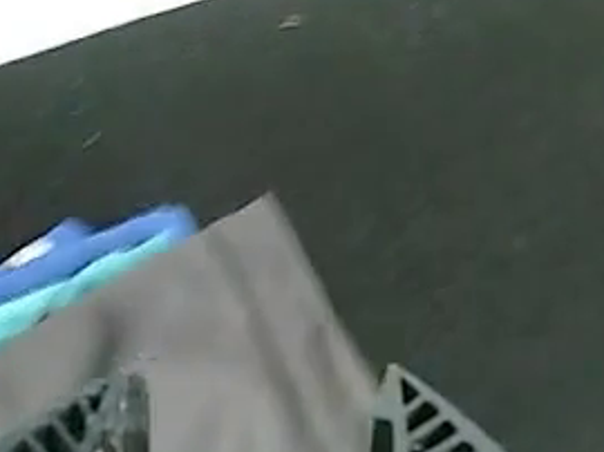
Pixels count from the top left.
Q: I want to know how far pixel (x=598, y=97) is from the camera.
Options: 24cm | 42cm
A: 42cm
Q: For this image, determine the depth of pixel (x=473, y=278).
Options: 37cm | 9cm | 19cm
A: 37cm
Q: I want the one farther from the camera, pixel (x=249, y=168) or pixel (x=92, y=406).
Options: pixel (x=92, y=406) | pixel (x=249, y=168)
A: pixel (x=249, y=168)
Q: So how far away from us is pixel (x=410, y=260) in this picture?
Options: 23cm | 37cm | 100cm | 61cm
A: 37cm
